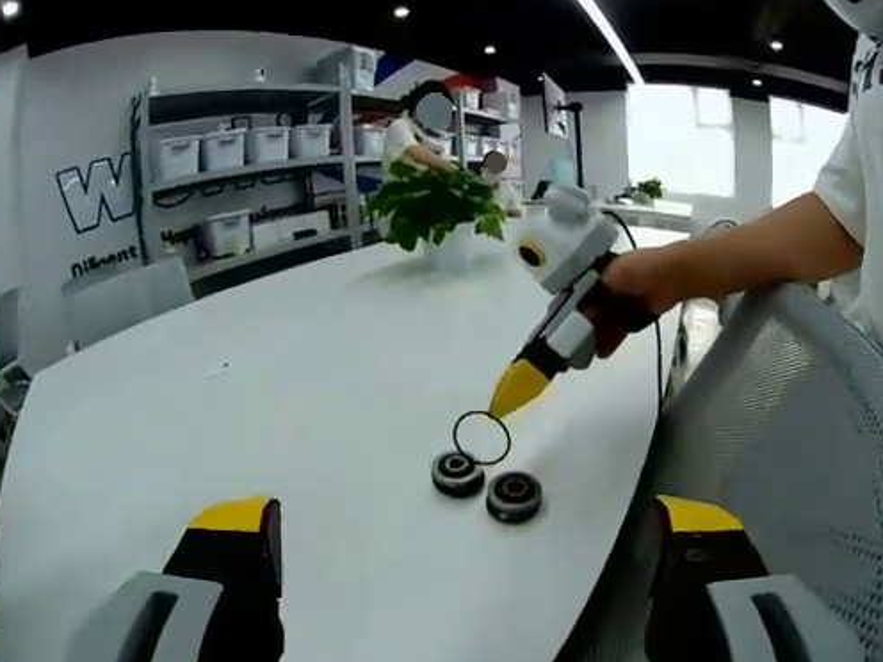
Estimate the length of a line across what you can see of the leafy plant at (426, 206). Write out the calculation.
Physical span: about 34.6 cm
Opposite edges: (365, 206), (497, 206)
Apparent span = 497 - 365 = 132 px
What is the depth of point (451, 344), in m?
0.56
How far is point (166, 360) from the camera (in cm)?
52.3
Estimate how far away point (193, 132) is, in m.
1.75
